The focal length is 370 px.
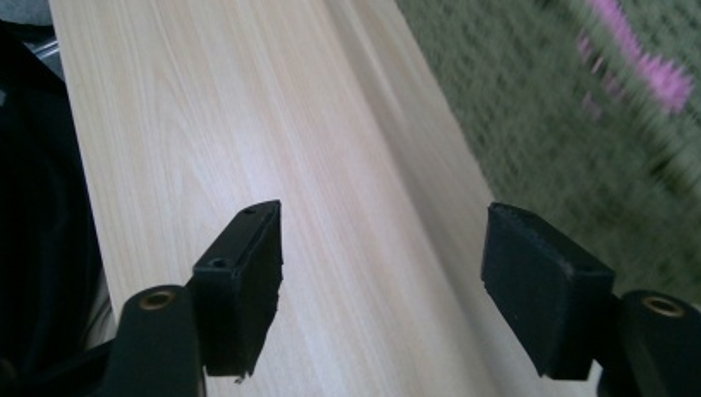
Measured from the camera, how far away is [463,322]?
19.3 cm

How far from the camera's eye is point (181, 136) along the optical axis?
0.808 ft

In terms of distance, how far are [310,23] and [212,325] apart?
0.230 metres

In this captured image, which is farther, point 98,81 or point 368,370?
point 98,81

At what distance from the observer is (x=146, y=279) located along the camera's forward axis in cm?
22.6

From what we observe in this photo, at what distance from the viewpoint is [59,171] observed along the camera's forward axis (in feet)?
1.089

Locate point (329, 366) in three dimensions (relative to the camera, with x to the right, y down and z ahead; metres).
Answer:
(-0.011, 0.090, 0.199)

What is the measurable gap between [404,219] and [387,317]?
2.13 inches

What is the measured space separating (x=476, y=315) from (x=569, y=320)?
0.132 metres

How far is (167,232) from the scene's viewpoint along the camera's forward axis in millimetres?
232

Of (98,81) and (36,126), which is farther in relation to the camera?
(36,126)

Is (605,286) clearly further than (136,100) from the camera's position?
No

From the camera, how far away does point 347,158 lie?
0.224 meters

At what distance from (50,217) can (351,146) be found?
0.274m

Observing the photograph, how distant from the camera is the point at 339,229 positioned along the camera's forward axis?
0.706 ft

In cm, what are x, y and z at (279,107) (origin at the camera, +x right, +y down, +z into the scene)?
(-4.6, -5.9, 24.0)

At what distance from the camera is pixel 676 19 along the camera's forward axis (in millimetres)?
208

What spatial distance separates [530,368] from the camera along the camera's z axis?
0.184 meters

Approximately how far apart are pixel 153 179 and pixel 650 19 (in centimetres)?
31.1

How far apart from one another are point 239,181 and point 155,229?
0.062 m

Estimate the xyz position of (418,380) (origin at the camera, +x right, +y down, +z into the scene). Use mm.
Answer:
(35, 93, 190)

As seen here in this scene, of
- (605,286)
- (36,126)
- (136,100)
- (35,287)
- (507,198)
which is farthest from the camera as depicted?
(36,126)

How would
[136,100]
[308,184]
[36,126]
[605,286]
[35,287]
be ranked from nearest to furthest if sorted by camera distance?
[605,286]
[308,184]
[136,100]
[35,287]
[36,126]
